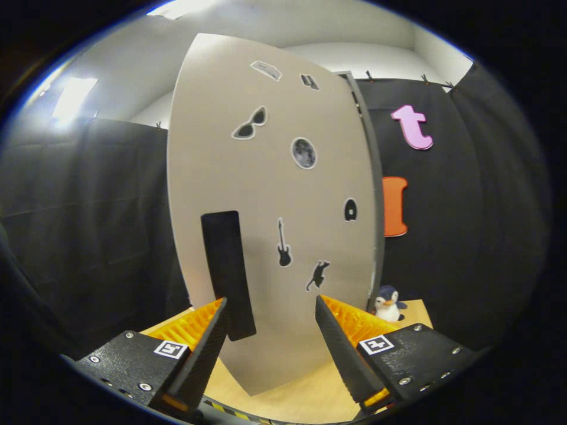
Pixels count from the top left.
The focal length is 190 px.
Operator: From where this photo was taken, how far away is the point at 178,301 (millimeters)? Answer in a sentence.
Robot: The distance between the lens and the point at 178,301 is 945 millimeters.
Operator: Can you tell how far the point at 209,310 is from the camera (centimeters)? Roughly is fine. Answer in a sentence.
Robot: The distance from the camera to the point at 209,310 is 12 centimeters.
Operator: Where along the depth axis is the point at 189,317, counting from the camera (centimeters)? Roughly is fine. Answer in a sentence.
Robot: The point at 189,317 sits 10 centimeters from the camera.
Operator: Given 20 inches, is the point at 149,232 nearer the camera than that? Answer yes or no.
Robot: No.
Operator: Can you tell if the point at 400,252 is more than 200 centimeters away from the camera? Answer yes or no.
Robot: No.
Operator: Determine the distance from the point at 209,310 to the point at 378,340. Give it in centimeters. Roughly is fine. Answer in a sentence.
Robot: The Euclidean distance from the point at 209,310 to the point at 378,340 measures 12 centimeters.
